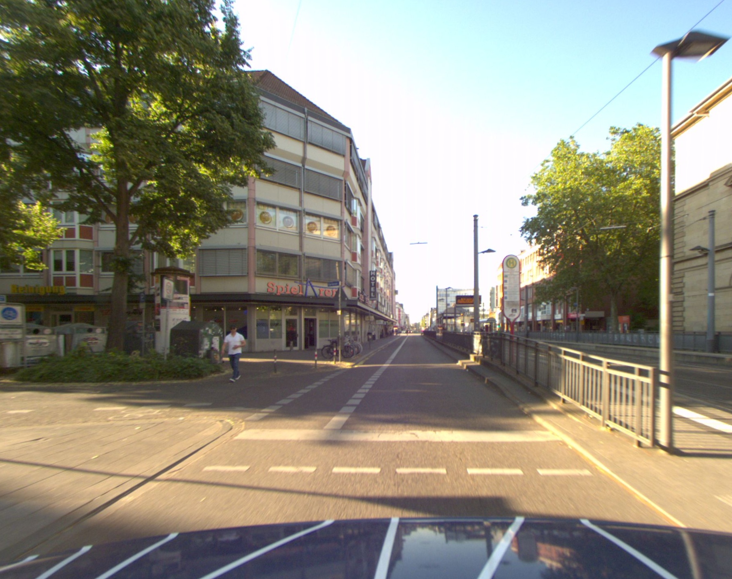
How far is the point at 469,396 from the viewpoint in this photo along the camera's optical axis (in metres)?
8.16

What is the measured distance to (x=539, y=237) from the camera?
3894 cm

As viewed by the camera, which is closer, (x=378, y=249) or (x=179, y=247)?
(x=179, y=247)

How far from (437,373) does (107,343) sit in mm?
11449

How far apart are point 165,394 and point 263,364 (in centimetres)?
699

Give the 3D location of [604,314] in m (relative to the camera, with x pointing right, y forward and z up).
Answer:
(32.00, 46.65, -3.29)

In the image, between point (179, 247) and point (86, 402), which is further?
point (179, 247)

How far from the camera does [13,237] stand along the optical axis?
67.5 feet

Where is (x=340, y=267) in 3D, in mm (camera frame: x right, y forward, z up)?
(-1747, 27747, 1520)

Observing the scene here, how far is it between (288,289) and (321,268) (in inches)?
146

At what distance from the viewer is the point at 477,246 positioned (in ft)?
54.1

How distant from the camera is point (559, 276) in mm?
38331

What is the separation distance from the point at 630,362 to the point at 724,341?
174 inches

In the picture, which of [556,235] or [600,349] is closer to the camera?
[600,349]

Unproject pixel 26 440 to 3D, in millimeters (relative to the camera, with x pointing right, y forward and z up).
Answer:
(-4984, 5661, -2250)

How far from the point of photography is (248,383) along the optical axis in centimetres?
1160

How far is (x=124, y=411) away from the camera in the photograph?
7.59 metres

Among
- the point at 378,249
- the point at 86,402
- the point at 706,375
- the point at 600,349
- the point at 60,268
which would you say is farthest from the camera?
the point at 378,249

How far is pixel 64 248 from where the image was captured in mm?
24939

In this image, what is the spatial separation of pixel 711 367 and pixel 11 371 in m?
23.1

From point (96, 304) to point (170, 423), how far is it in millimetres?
21390

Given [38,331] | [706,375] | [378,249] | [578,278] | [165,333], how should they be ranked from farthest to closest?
[378,249] > [578,278] > [165,333] > [38,331] > [706,375]

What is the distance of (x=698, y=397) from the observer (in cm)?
704
